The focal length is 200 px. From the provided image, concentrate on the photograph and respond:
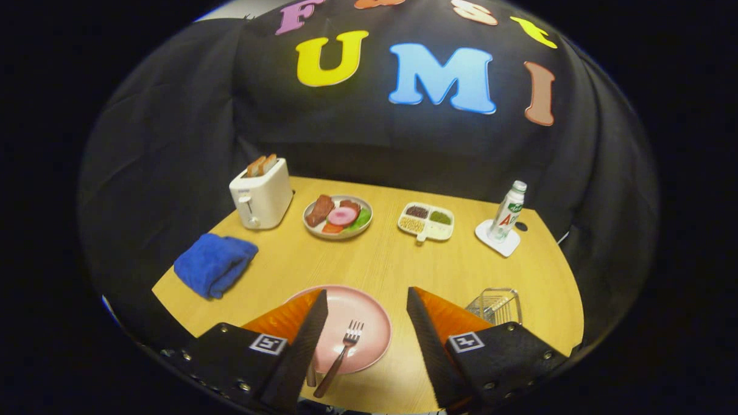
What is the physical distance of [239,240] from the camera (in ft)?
1.402

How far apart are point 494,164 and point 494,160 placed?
2.0cm

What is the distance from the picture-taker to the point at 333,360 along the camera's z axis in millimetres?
214

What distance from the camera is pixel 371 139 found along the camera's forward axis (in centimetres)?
69.7

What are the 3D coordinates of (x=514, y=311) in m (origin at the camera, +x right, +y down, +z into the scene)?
(0.298, 0.240, 0.268)

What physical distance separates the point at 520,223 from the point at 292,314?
0.724 metres

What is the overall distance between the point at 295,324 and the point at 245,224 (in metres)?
0.509

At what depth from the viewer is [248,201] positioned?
0.437 metres

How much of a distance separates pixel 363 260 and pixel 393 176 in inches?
17.52

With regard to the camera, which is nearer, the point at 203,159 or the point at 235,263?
the point at 235,263

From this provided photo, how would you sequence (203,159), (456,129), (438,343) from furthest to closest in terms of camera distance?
(203,159) → (456,129) → (438,343)

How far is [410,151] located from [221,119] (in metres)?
0.912

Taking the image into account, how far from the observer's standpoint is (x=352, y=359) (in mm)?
217

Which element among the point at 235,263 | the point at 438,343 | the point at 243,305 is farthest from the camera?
the point at 235,263

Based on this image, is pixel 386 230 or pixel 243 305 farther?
pixel 386 230

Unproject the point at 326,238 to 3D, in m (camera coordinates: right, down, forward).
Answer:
(-0.110, 0.092, 0.497)

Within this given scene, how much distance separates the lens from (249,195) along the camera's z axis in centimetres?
43.9

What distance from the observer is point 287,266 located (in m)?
0.404

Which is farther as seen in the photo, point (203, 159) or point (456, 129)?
point (203, 159)

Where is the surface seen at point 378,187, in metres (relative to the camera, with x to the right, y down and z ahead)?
(0.037, -0.092, 0.779)

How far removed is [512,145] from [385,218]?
554 mm

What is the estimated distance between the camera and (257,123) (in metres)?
0.746

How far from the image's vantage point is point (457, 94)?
512 mm
